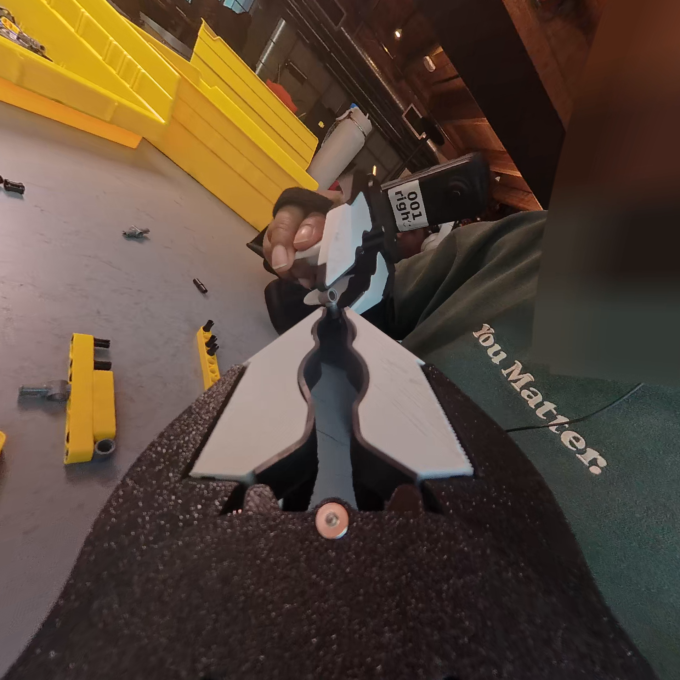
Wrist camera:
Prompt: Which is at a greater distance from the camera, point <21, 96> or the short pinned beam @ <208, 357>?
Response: Point <21, 96>.

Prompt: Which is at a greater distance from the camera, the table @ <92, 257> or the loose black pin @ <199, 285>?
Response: The loose black pin.

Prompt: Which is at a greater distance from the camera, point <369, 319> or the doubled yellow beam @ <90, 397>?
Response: Point <369, 319>.

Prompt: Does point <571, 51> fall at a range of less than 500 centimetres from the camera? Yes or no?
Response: Yes.

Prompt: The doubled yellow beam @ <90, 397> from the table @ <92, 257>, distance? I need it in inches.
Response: Approximately 4.8 inches.

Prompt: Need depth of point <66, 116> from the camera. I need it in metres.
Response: Approximately 0.282 metres.

